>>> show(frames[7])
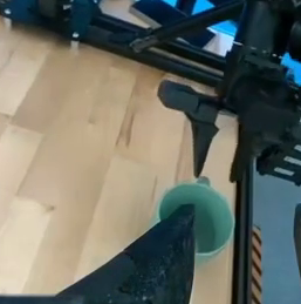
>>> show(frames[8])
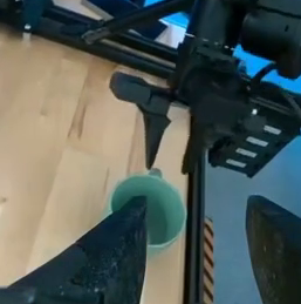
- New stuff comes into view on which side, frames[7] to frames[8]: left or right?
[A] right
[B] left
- A
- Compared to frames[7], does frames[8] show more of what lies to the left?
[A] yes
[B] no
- B
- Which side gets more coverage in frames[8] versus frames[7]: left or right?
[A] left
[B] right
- B
